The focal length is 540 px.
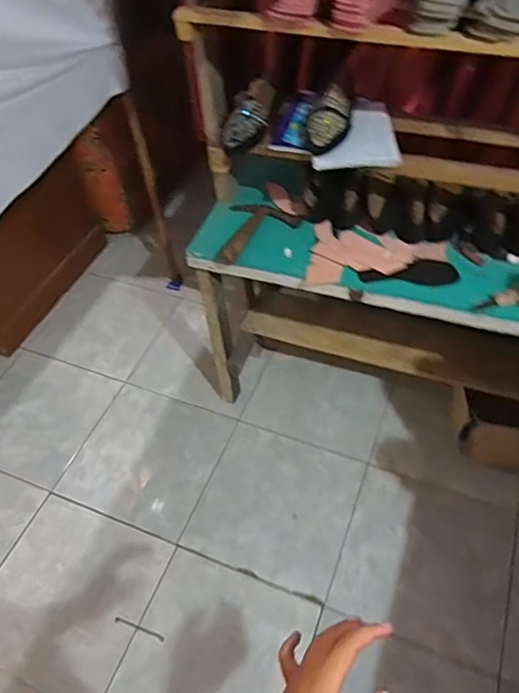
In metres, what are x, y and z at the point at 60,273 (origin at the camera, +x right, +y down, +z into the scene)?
(-0.748, -0.276, 2.033)

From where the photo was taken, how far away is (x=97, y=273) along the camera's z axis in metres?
2.125

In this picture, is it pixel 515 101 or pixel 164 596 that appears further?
pixel 164 596

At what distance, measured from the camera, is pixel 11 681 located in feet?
3.940

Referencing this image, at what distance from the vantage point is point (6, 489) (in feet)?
5.024

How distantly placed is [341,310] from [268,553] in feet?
2.256

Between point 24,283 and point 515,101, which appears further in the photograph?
point 24,283

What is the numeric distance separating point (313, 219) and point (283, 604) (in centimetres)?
92.8

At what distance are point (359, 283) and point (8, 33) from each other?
35.31 inches

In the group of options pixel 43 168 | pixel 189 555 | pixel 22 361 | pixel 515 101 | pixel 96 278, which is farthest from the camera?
pixel 96 278

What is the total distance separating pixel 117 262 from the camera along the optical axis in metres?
2.181

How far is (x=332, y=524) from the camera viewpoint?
56.60 inches

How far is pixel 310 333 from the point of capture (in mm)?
1583

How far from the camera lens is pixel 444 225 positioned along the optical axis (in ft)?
3.900

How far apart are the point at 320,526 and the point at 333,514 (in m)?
0.051

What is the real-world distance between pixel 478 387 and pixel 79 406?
119.3 cm

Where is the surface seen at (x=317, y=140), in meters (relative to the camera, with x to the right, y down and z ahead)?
(0.108, -0.386, 1.011)

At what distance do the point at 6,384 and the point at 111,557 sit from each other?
733mm

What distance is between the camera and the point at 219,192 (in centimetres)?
132.3

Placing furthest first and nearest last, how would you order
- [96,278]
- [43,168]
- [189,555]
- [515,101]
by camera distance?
[96,278]
[189,555]
[43,168]
[515,101]

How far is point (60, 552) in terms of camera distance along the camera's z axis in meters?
1.404

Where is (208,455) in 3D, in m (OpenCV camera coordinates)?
(-0.152, 0.324, 1.598)

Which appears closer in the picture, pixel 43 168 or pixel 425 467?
pixel 43 168
